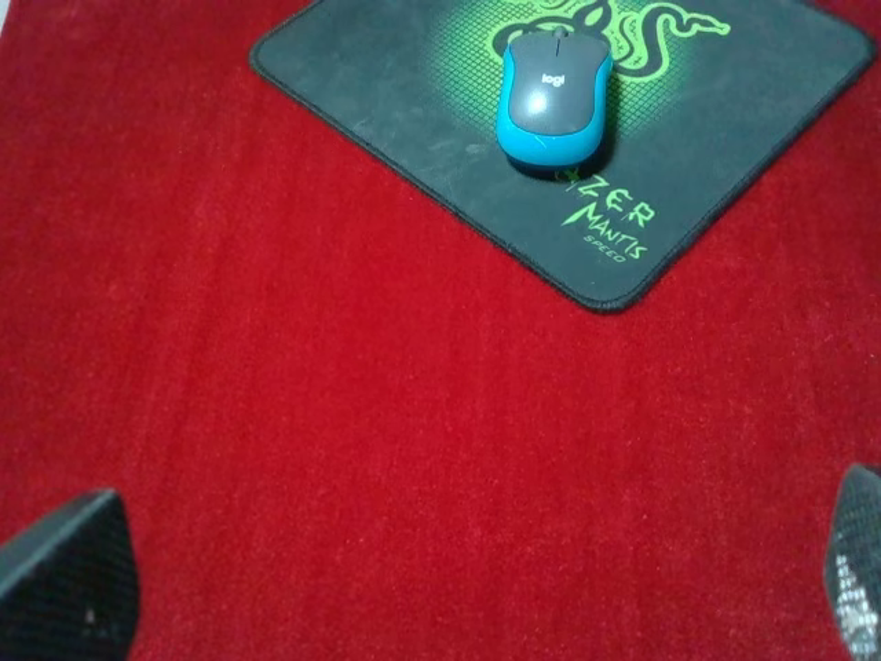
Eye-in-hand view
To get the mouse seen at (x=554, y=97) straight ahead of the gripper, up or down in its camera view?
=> up
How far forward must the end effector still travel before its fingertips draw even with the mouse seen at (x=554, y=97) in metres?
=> about 0.328 m
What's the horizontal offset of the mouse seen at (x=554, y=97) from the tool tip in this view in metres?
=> right 0.051 m
